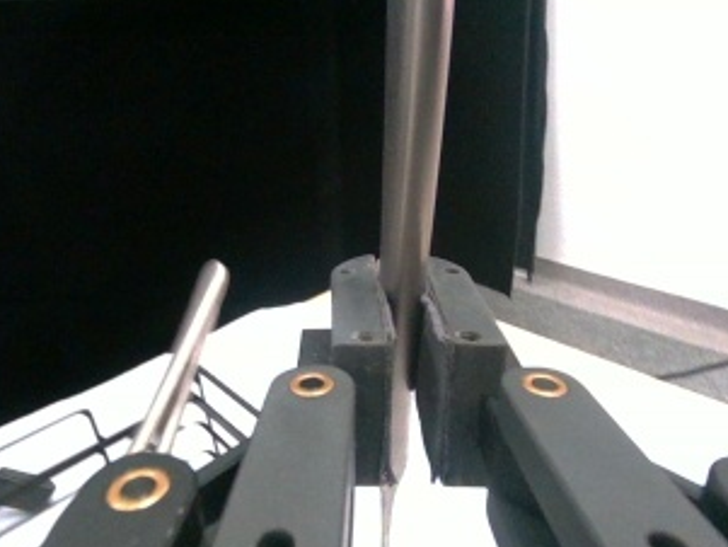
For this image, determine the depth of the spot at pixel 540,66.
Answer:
1.73 m
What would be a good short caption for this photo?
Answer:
Robot gripper holding a metal utensil upright
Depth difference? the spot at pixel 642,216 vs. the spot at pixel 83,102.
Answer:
0.67 m
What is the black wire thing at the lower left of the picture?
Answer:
a wire rack
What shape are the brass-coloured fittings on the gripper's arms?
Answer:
round, like rings
